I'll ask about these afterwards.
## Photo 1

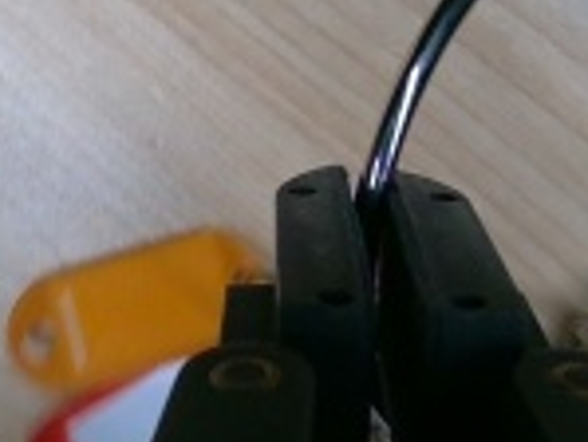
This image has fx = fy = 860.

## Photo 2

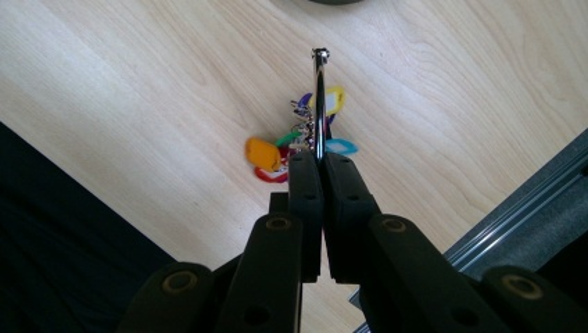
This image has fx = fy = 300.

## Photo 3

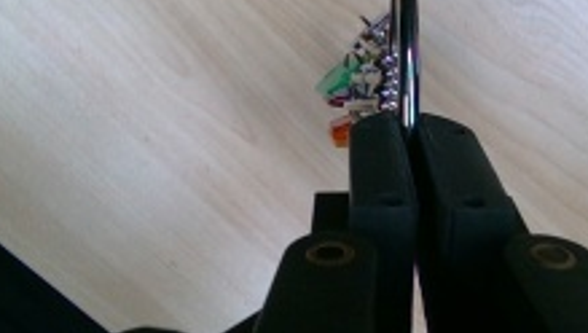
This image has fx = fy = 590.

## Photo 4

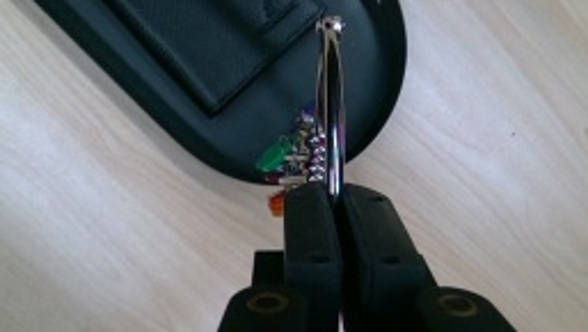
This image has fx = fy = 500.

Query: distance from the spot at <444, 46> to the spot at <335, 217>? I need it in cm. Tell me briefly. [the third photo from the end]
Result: Roughly 24.4 cm.
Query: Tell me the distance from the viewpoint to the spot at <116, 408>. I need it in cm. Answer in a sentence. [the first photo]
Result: Its depth is about 16.4 cm.
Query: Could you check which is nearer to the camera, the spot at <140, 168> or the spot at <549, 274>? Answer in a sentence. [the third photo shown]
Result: Pretty sure it's the spot at <549, 274>.
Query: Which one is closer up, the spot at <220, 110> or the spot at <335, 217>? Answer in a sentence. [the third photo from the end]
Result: The spot at <335, 217> is closer.
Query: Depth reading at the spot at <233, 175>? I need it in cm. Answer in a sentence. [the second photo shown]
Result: I'd estimate 26.5 cm.
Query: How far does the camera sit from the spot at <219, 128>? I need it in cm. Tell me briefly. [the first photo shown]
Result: 15.2 cm, roughly.
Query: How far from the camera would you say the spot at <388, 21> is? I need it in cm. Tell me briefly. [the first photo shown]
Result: Around 14.8 cm.
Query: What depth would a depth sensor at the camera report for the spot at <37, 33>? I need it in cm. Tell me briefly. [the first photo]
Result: About 14.6 cm.
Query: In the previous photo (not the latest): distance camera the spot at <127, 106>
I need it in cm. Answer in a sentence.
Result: The depth is 31.3 cm.
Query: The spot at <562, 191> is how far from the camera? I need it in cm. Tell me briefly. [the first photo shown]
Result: Around 15.8 cm.
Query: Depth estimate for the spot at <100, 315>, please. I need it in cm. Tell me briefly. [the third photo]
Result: Looks like 34.0 cm.
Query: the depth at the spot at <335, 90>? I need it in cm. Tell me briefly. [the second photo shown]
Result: Depth: 25.6 cm.
